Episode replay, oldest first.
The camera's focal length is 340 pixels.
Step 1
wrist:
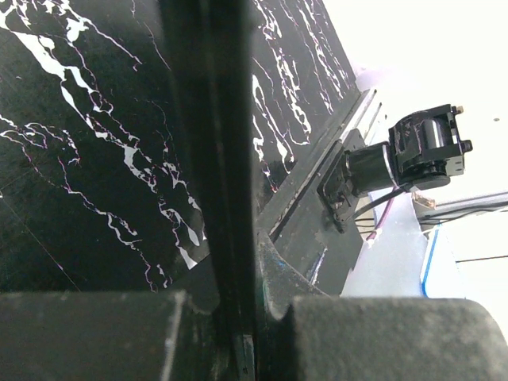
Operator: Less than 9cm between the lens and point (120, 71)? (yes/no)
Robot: no
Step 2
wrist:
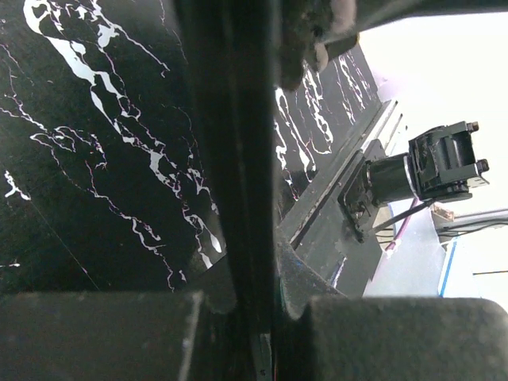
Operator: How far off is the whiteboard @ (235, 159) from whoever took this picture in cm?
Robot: I'd estimate 5.0cm.
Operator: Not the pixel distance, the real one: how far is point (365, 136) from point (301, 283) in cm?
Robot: 49.0cm or so.
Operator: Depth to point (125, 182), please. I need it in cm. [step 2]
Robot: It's about 20.8cm away.
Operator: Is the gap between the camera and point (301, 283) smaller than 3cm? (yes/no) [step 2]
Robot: no
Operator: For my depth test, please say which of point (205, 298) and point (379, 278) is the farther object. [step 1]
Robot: Farther: point (379, 278)
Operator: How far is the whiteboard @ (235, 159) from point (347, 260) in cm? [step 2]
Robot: I get 37.1cm.
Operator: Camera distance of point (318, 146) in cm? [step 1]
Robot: 44.5cm.
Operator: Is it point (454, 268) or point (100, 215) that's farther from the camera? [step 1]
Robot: Point (454, 268) is the more distant one.
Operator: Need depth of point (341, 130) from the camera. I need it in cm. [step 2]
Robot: That's 46.8cm.
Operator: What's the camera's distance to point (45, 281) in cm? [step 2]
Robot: Point (45, 281) sits about 16.6cm away.
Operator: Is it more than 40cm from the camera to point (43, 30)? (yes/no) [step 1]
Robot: no
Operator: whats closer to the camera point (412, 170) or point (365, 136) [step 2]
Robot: Point (412, 170), I think.
